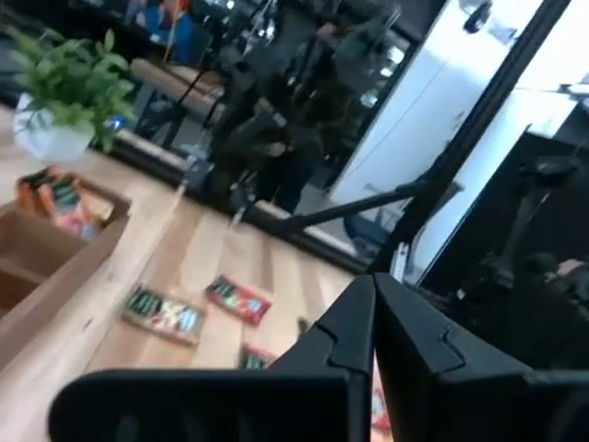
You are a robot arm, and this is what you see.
how far forward must the claw go to be level with the red tea sachet @ x=239, y=300
(in cm) Answer: Along the tool axis, the red tea sachet @ x=239, y=300 sits beyond the tool tip by 33.8 centimetres.
If the hand keeps moving straight where it points, how far until the fingertips are level with the brown wooden three-compartment tray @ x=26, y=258? (in cm) Answer: For the fingertips to be even with the brown wooden three-compartment tray, the arm must advance 21.2 centimetres.
Side offset from my fingertips to the red tea sachet @ x=239, y=300? (in cm) Answer: Relative to the jaws, the side-to-side position of the red tea sachet @ x=239, y=300 is 13.5 centimetres to the left.
Compute the lateral displacement of the brown wooden three-compartment tray from the center of the fingertips. (in cm) Answer: Measured left/right from the fingertips, the brown wooden three-compartment tray sits 28.1 centimetres to the left.
